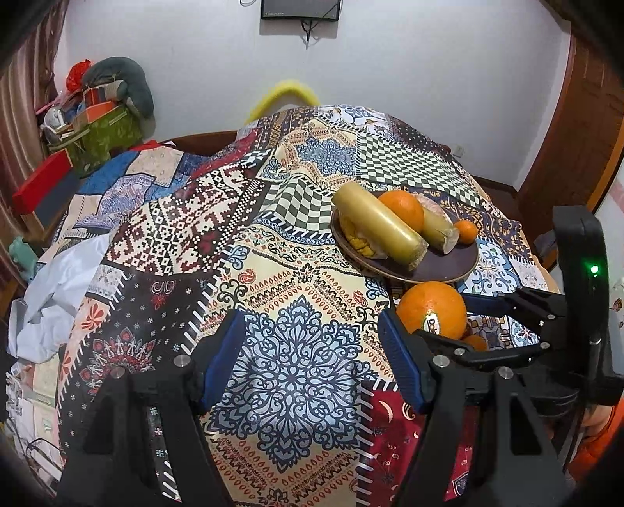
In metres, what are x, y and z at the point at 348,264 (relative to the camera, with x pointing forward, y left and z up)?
(0.249, -0.037, -0.014)

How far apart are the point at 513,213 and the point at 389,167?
186.1 cm

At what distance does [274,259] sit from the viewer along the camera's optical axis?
0.232m

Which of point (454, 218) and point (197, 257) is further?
point (454, 218)

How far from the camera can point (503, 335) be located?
0.622ft

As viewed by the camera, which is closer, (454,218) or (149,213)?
(149,213)

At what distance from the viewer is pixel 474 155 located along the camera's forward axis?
1.460 metres

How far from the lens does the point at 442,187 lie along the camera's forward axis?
0.387 m

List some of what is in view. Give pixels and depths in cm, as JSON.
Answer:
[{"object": "patchwork tablecloth", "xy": [296, 272], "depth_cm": 23.6}]

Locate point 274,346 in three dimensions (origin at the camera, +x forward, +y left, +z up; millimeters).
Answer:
(177, 30, -74)

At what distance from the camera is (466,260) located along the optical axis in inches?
9.46

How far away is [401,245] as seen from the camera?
213 mm

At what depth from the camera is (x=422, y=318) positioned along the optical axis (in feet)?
0.544

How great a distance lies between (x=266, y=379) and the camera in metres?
0.157

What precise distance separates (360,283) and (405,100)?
1.456 meters

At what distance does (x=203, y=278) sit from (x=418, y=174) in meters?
0.414

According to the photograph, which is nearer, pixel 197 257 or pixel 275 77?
pixel 197 257

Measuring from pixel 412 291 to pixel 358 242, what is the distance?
83mm
